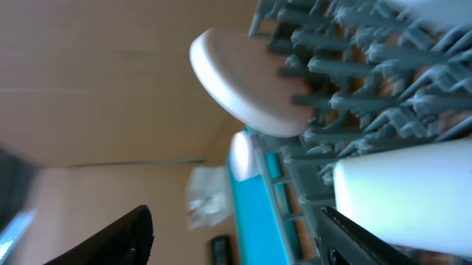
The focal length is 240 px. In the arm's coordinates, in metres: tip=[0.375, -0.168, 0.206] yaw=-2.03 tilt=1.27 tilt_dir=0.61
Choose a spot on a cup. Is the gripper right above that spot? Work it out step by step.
Cup: pixel (405, 199)
Spot straight below the gripper: (446, 196)
Offset right in the picture ≈ -0.017 m
Offset up in the picture ≈ -0.005 m
Picture right, in the arm's axes = (cos(yaw), sin(yaw)) = (cos(-2.03), sin(-2.03)) = (-0.443, -0.896)
Picture up, in the arm's axes = (-sin(yaw), cos(yaw)) = (0.896, -0.443)
Move = offset right × picture right + offset up × picture up = -0.017 × (-0.443, -0.896) + (-0.005) × (0.896, -0.443) = (0.003, 0.017) m
Target = tip + move = (0.375, -0.168) + (0.003, 0.017) = (0.378, -0.151) m
Length of the move = √(0.003² + 0.017²) = 0.017 m
Lined up (within 0.02 m)? 0.017 < 0.02, so yes
